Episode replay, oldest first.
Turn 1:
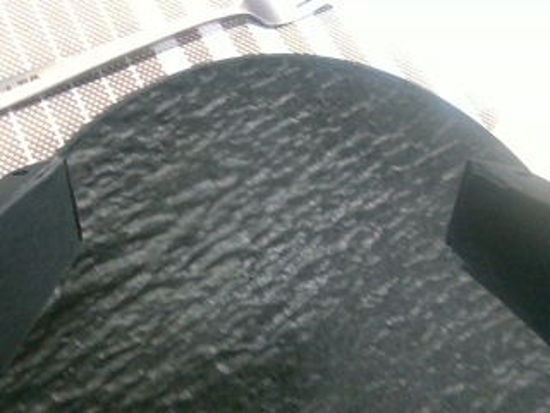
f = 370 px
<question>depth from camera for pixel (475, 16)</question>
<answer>I'd estimate 7.9 inches.</answer>
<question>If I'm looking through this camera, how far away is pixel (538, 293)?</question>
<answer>2.9 inches from the camera.</answer>
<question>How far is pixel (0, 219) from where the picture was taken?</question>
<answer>2.3 inches or so.</answer>
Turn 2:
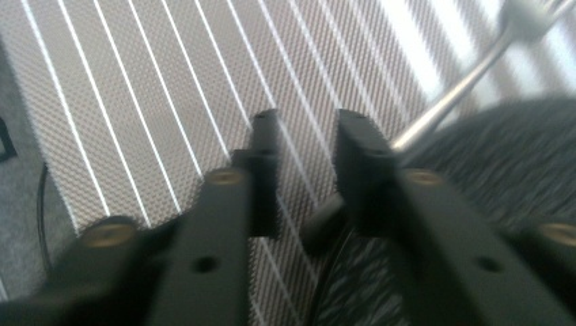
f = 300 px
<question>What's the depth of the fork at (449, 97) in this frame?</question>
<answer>Maybe 5.1 inches.</answer>
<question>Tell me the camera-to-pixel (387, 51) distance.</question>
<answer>Around 5.1 inches.</answer>
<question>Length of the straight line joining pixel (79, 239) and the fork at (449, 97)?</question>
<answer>Approximately 5.6 inches.</answer>
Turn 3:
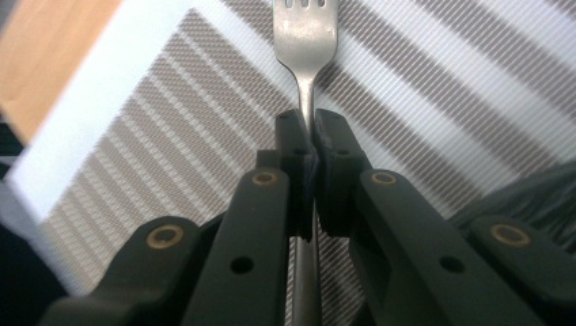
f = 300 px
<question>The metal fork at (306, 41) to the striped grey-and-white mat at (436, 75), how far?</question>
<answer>Roughly 1.9 inches.</answer>
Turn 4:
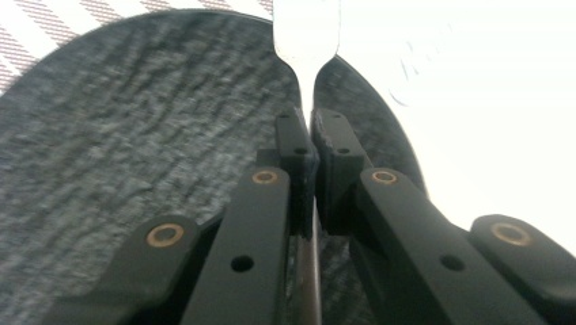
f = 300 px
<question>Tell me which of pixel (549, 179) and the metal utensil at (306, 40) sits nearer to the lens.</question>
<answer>The closer one is the metal utensil at (306, 40).</answer>
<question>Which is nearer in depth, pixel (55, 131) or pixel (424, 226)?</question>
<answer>Pixel (424, 226) is closest.</answer>
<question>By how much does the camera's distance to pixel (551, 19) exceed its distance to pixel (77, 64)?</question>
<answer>My estimate is 1.5 inches.</answer>
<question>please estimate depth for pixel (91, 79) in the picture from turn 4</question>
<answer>I'd say 5.2 inches.</answer>
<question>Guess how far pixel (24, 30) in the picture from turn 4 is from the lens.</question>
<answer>Somewhere near 5.9 inches.</answer>
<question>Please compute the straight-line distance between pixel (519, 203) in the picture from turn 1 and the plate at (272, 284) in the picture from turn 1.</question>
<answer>That's roughly 3.1 inches.</answer>
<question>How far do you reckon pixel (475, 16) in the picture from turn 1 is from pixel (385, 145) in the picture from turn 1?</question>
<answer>4.3 inches or so.</answer>
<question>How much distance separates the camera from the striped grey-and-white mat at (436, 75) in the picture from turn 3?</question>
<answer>I'd estimate 4.2 inches.</answer>
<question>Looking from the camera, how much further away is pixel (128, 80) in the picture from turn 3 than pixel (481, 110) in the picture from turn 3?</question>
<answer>Estimated 1.8 inches.</answer>
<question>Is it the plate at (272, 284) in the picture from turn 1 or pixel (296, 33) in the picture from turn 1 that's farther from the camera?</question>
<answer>Pixel (296, 33) in the picture from turn 1 is deeper.</answer>
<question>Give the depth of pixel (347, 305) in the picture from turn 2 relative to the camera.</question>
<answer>The camera is 4.3 inches from pixel (347, 305) in the picture from turn 2.</answer>
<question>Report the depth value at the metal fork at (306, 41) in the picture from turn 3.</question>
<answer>The depth is 4.1 inches.</answer>
